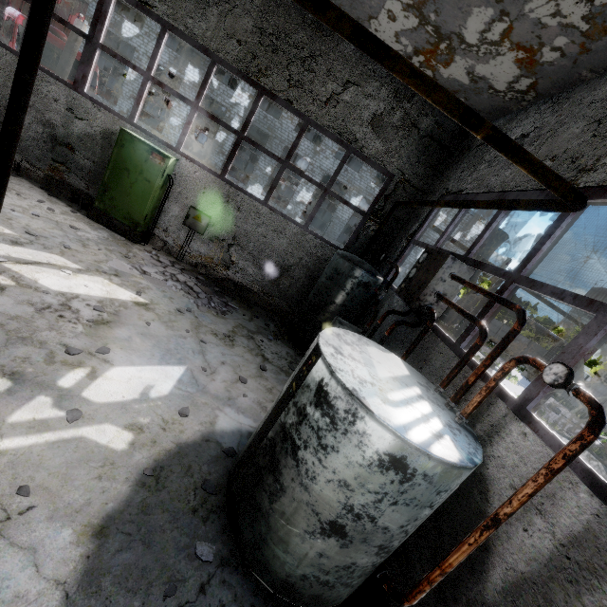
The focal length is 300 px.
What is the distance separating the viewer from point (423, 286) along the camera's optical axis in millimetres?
4992

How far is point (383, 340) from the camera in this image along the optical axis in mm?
5359

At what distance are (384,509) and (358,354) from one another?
1460 millimetres

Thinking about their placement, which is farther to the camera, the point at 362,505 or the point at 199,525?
the point at 199,525

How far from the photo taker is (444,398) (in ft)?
12.2

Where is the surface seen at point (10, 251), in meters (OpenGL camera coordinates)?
(-5.02, 0.89, -5.21)

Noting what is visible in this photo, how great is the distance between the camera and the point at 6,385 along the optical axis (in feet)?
10.8

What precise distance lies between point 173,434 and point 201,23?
8918mm

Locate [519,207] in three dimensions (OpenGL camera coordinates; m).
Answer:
(2.46, 1.10, -3.47)

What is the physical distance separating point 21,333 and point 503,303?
6004 millimetres

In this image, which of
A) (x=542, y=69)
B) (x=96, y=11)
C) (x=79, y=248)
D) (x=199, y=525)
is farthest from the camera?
(x=96, y=11)

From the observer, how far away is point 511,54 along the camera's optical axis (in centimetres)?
490

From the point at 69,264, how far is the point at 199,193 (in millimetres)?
3755

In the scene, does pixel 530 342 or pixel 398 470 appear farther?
pixel 530 342

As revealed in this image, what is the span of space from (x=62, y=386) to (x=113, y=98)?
125 ft

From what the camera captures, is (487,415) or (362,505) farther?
(487,415)

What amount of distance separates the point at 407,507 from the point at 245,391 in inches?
133

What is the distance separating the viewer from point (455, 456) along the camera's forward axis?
8.33 feet

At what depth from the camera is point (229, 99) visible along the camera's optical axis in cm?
2794

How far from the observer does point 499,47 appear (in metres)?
4.92

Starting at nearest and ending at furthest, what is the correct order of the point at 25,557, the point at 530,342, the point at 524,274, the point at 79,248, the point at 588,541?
1. the point at 588,541
2. the point at 25,557
3. the point at 524,274
4. the point at 79,248
5. the point at 530,342

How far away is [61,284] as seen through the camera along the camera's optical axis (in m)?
5.19

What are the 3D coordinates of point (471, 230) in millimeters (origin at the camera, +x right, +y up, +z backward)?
(17577, 7575, -31688)
